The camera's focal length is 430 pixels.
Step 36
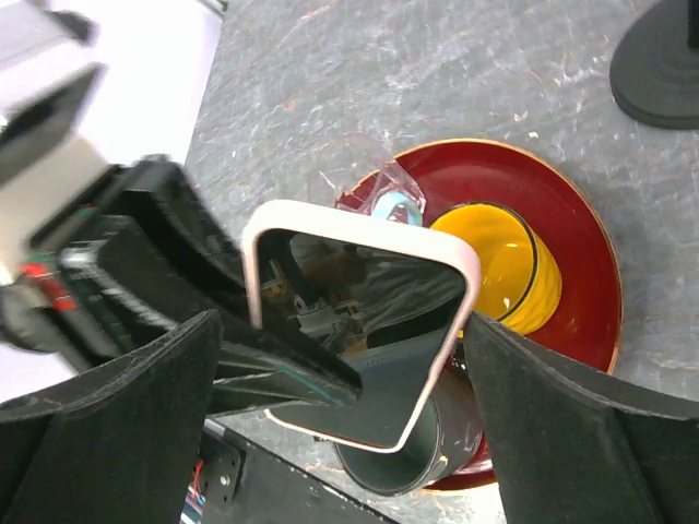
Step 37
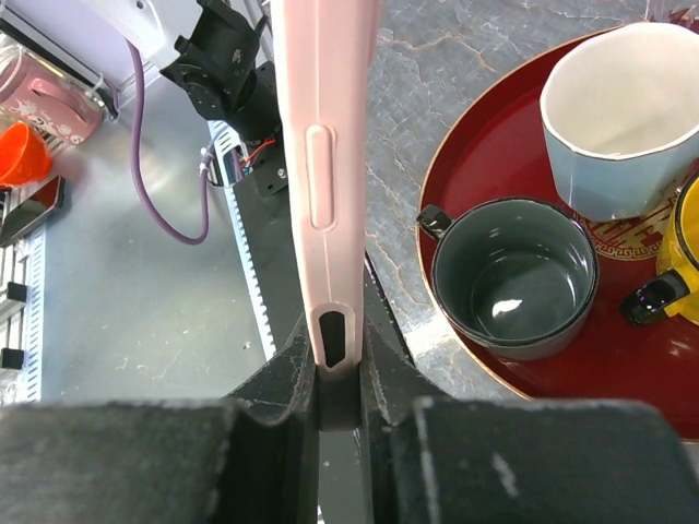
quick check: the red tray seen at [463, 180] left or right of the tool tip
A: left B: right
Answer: B
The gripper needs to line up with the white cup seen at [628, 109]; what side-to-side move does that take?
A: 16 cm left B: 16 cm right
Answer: B
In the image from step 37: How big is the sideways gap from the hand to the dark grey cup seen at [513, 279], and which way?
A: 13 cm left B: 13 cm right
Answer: B
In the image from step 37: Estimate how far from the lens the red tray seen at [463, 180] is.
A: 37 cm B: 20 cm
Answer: A
